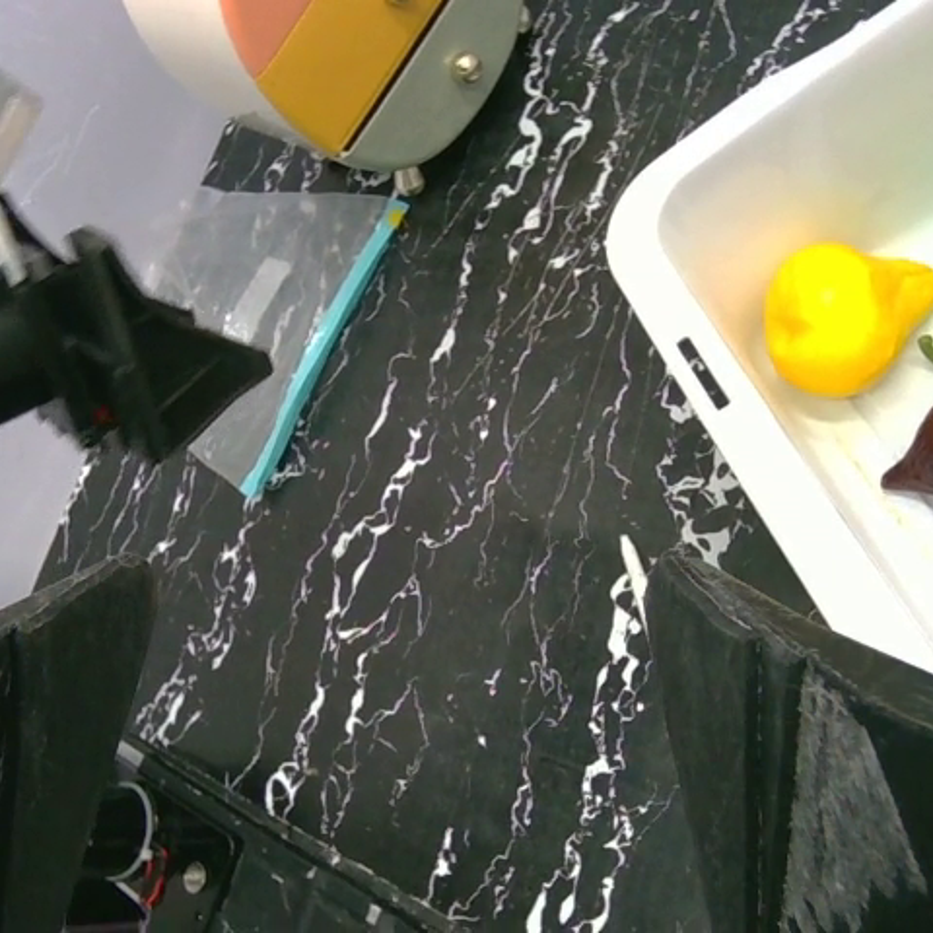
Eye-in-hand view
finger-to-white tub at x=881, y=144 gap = 35.9 cm
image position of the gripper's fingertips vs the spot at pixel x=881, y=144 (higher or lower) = lower
